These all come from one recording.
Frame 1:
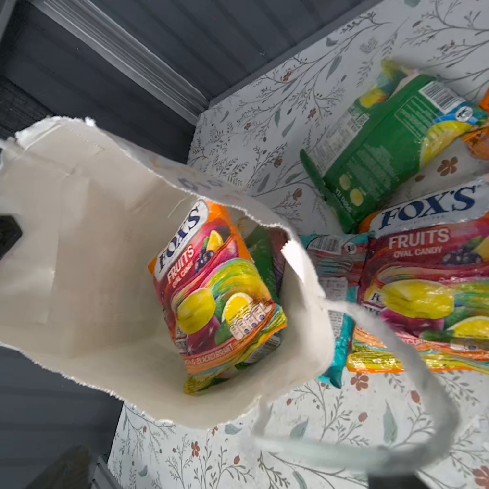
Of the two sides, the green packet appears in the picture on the right.
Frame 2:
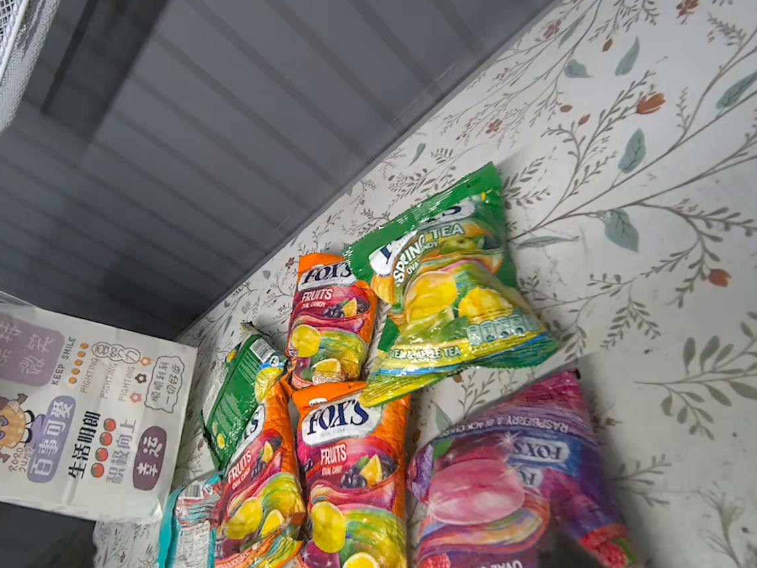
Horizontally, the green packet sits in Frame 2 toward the left.
